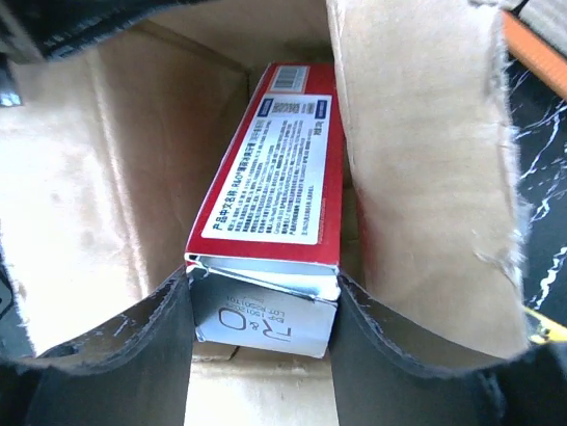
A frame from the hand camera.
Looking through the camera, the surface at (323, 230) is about 13.0 cm away.
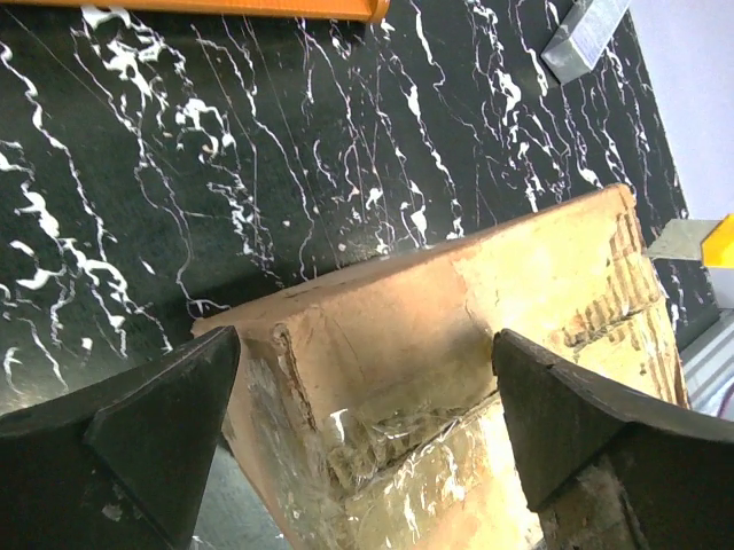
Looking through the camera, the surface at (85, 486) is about 6.9 cm away.
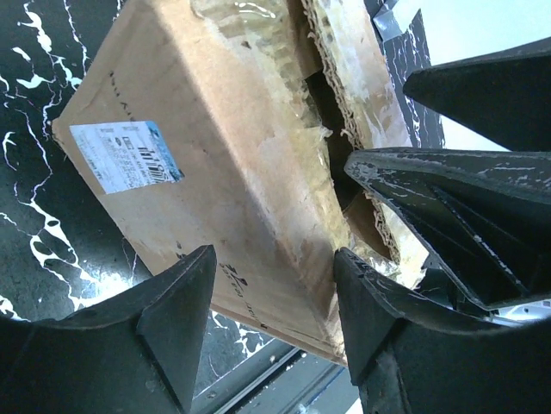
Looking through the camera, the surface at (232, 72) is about 10.6 cm away.
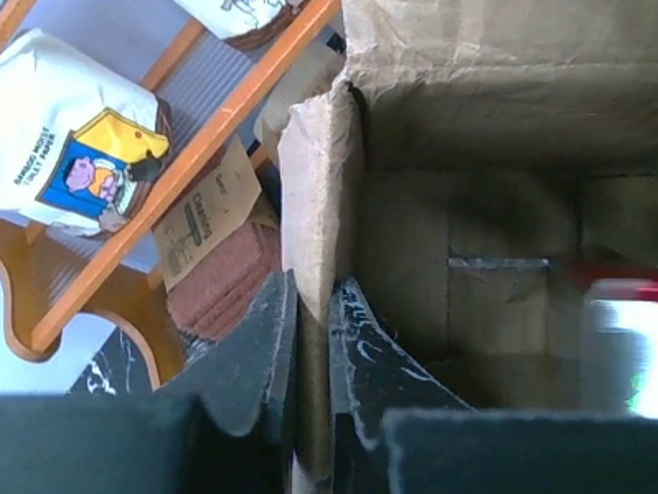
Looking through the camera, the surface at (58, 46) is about 41.3 cm away.
